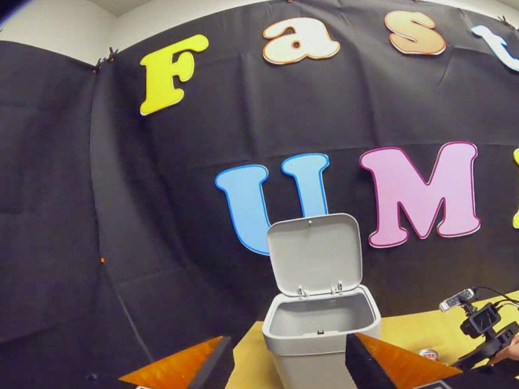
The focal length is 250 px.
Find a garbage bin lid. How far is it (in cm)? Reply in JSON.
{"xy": [316, 258], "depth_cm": 53.6}
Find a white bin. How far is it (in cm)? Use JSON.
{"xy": [323, 307], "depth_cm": 57.2}
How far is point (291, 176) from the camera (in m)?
0.686
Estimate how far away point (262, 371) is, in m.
0.609
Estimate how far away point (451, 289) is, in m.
0.692
